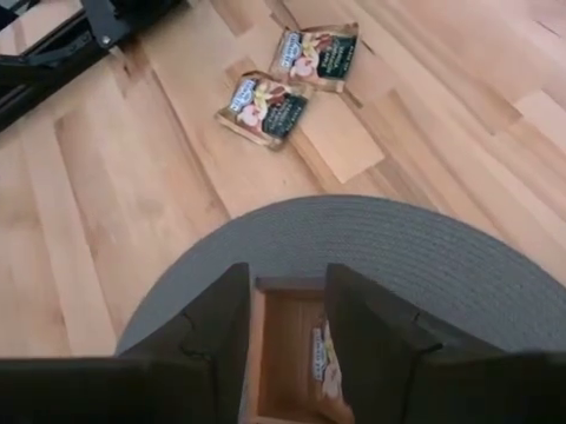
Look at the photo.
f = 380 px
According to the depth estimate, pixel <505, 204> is 27.7 centimetres from the camera.
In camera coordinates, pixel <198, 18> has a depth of 42.5 centimetres.
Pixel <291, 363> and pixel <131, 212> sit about 21.0 centimetres from each other.
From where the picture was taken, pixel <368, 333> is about 8.0 centimetres away.
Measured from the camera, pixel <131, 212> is 35.8 centimetres away.
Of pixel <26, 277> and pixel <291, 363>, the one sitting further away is pixel <26, 277>.
